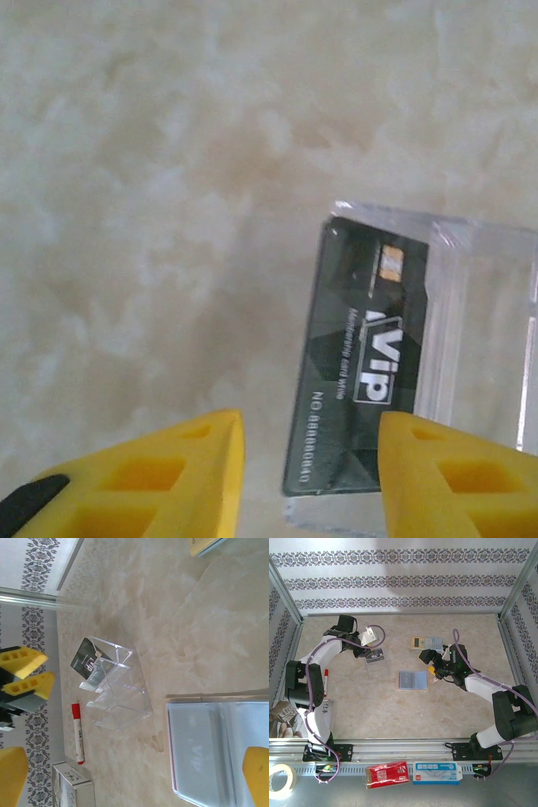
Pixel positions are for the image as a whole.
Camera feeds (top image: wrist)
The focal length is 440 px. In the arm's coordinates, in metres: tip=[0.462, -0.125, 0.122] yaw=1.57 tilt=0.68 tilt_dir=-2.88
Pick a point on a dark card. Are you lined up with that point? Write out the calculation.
Dark card: pixel (358, 370)
Spot straight below the gripper: (339, 411)
Gap right in the image ≈ 0.005 m
Gap up in the image ≈ 0.013 m
Image right, in the arm's axes = (cos(yaw), sin(yaw)) = (cos(1.57), sin(1.57)) = (0.001, 1.000)
Image up, in the arm's axes = (-sin(yaw), cos(yaw)) = (-1.000, 0.001)
Move = gap right × image right + gap up × image up = 0.005 × (0.001, 1.000) + 0.013 × (-1.000, 0.001) = (-0.013, 0.005) m
Target = tip + move = (0.462, -0.125) + (-0.013, 0.005) = (0.449, -0.120) m
Length of the move = √((-0.013)² + 0.005²) = 0.014 m
Lined up (within 0.02 m)? 0.014 < 0.02, so yes
